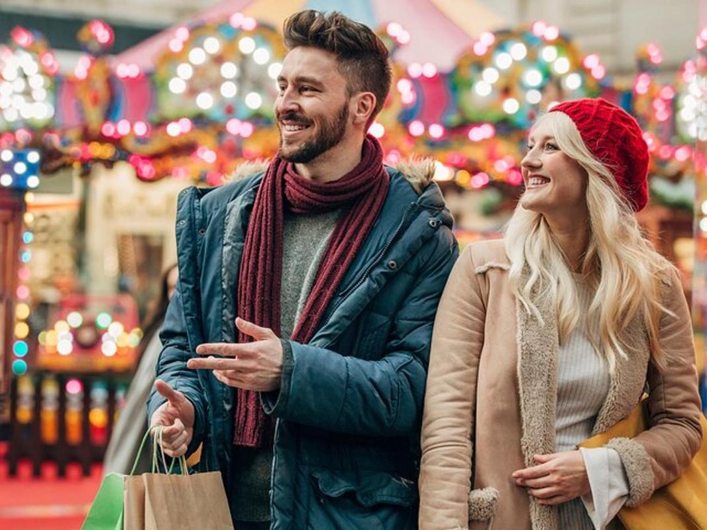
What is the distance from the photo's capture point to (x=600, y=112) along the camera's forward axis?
3019 mm

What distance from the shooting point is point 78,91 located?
30.3ft

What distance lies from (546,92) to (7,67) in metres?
4.11

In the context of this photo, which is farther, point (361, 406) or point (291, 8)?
point (291, 8)

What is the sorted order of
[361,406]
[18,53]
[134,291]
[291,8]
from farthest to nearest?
[134,291], [291,8], [18,53], [361,406]

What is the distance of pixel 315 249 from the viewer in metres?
2.99

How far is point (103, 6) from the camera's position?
16.7 metres

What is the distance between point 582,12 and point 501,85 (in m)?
8.21

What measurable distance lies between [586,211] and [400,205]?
0.47 m

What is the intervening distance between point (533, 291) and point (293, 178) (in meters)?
0.65

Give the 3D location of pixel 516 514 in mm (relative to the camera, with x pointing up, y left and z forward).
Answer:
(-571, -373, 2798)

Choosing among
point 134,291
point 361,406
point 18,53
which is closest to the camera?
point 361,406

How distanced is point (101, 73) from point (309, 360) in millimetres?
7013

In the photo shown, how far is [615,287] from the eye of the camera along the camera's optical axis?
116 inches

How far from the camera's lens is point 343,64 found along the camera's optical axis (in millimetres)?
2997

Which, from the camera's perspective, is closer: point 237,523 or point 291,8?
point 237,523

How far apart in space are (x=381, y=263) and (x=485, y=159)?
6.97 m

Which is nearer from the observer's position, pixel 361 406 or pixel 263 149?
pixel 361 406

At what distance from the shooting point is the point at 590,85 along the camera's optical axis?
9592mm

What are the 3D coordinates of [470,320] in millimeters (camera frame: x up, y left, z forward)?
(-133, -278, 2914)

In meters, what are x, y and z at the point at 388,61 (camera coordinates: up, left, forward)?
(0.52, -0.09, 3.15)

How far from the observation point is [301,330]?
287 cm

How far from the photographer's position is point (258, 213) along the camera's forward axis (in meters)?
3.00
